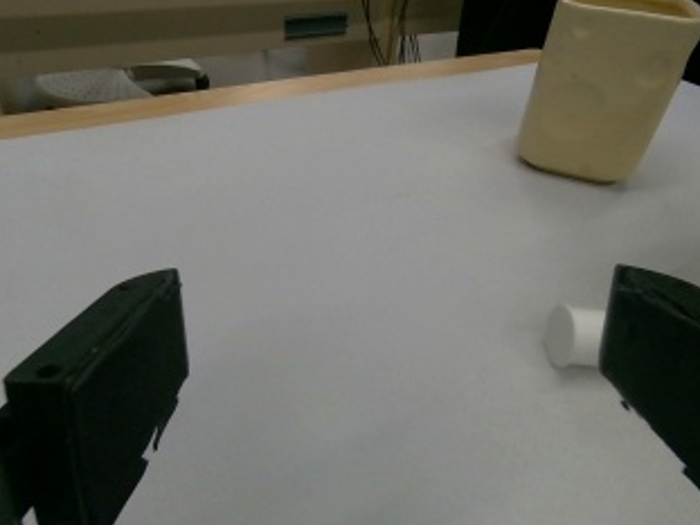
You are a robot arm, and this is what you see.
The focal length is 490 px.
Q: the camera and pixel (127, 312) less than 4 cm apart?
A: No
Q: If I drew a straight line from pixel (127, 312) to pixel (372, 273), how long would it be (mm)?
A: roughly 187 mm
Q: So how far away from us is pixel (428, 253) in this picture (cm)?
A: 27.3 cm, roughly.
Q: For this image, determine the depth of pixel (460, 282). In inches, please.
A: It's 10.1 in away.
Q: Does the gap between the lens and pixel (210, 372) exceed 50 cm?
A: No
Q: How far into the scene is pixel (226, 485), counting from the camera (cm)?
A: Estimated at 16.6 cm.
